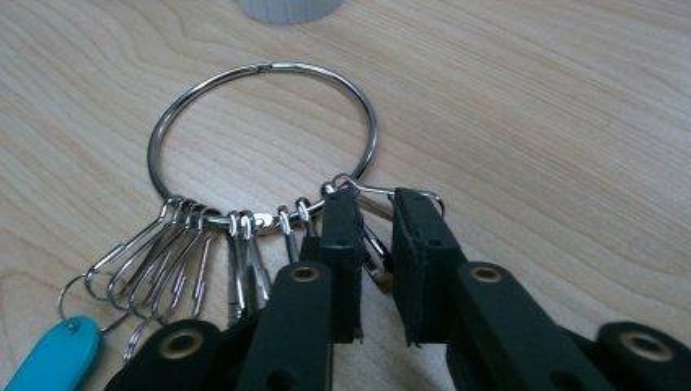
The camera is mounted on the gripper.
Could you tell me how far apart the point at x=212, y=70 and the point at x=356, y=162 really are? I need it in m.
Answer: About 0.085 m.
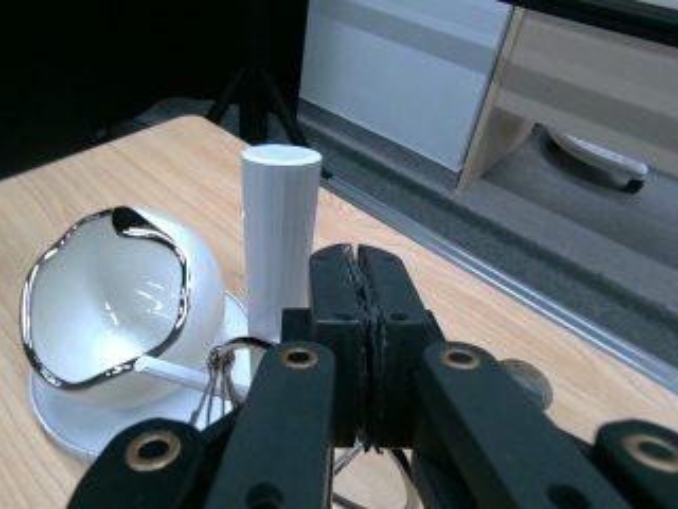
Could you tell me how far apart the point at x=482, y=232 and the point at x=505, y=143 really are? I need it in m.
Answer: About 0.471 m.
